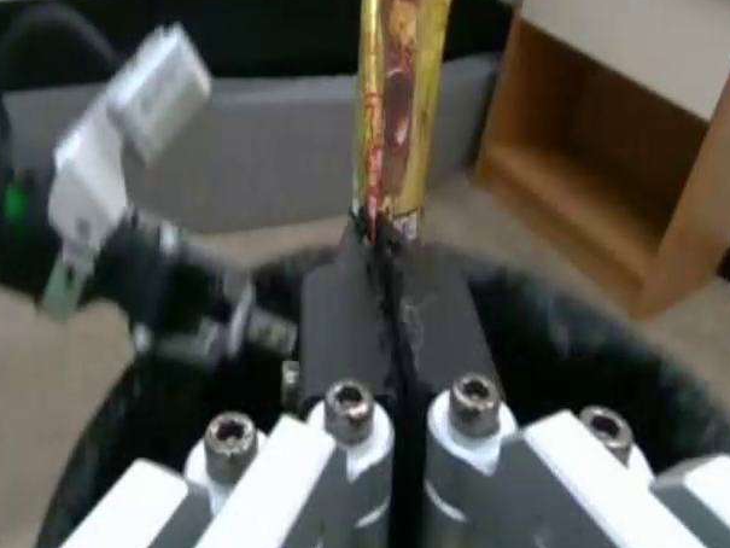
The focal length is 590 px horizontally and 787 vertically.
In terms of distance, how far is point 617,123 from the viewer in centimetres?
131.8

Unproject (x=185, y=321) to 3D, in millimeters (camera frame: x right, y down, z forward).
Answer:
(-80, 16, 254)

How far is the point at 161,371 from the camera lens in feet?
0.834

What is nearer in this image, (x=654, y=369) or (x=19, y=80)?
(x=654, y=369)

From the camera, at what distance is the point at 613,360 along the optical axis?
0.246 meters

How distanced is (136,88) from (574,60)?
1.217 metres

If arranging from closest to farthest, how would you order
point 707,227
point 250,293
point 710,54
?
point 250,293
point 710,54
point 707,227

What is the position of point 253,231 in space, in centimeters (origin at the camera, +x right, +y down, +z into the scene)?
(-18.5, -5.3, 95.9)

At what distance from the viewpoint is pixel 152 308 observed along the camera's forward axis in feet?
0.784

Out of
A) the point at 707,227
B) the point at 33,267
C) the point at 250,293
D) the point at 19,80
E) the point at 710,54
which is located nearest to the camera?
the point at 33,267

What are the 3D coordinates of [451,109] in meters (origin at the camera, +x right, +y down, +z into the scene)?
(0.166, -0.241, 1.157)

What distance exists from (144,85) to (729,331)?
1.119m

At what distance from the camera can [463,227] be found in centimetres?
112.0

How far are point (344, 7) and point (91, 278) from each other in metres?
0.771

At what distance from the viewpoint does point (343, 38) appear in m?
0.951

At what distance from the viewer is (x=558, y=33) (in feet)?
3.496

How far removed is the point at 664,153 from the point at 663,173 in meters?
0.030

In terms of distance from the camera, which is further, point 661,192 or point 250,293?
point 661,192

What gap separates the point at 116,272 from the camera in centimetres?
23.6

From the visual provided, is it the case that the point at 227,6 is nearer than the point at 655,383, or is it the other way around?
the point at 655,383

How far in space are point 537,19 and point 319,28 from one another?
43.0cm

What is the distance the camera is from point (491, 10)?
3.852ft

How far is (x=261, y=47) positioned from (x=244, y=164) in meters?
0.136
